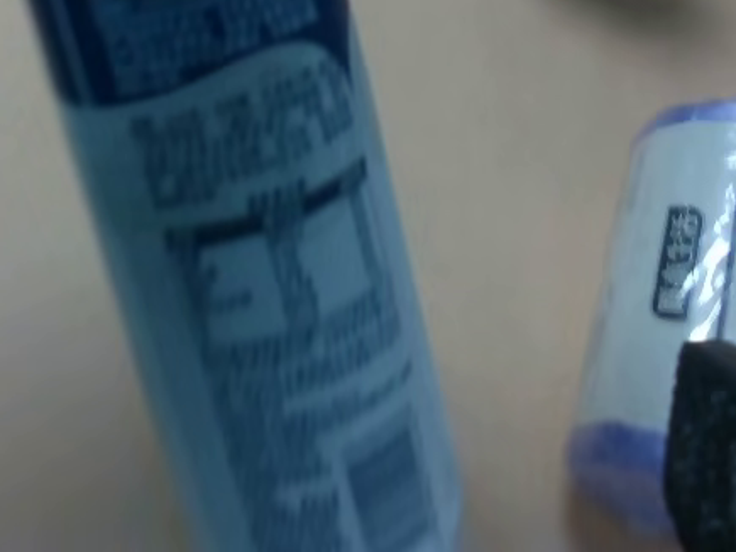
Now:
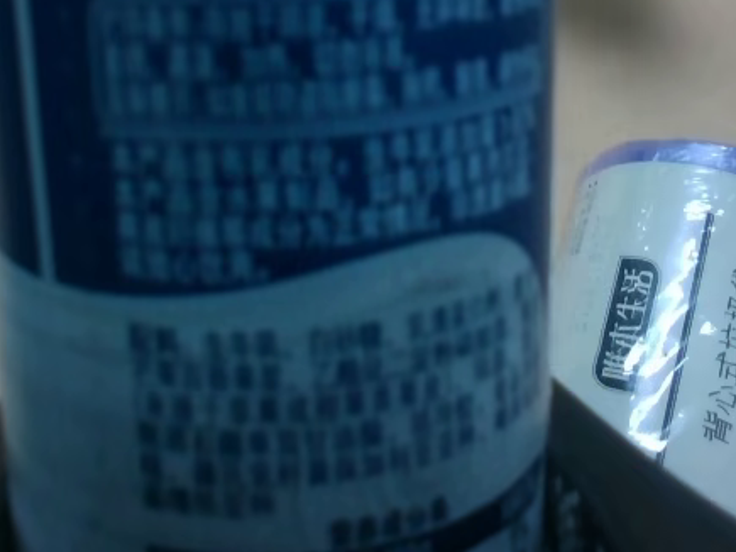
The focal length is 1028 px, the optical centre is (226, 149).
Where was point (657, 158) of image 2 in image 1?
[694, 118]
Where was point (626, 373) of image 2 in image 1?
[679, 305]
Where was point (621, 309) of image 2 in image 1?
[671, 250]
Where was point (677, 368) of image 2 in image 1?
[724, 297]
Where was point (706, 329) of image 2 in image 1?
out of view
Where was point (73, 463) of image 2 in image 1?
moved
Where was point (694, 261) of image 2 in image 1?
[733, 204]
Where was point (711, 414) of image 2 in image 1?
out of view
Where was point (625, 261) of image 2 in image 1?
[672, 209]
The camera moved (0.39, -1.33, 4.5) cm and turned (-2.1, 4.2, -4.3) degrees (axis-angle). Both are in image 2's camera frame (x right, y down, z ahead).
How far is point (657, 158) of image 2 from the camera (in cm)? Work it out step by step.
Match in image 1: (694, 118)
Lens distortion: small
Without the rotation = (694, 118) rotated by (2.1, -4.2, 4.3) degrees = (609, 113)
Parallax in x = 609 - 657 = -48 px
Pixels from centre = 609 - 226 = 383 px
Depth = (focal length * move right - pixels from centre * move ahead) / parallax = (1028 * 0.39 - 383 * 4.5) / (-48) = (400.92 - 1723.5) / (-48) = -1322.58 / (-48) = 27.6 cm
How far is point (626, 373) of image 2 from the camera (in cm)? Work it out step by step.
Match in image 1: (679, 305)
Lens distortion: small
Without the rotation = (679, 305) rotated by (2.1, -4.2, 4.3) degrees = (579, 292)
Parallax in y = 292 - 373 = -81 px
Pixels from centre = 292 - 149 = 143 px
Depth = (focal length * move down - pixels from centre * move ahead) / parallax = (1028 * (-1.33) - 143 * 4.5) / (-81) = (-1367.24 - 643.5) / (-81) = -2010.74 / (-81) = 24.8 cm
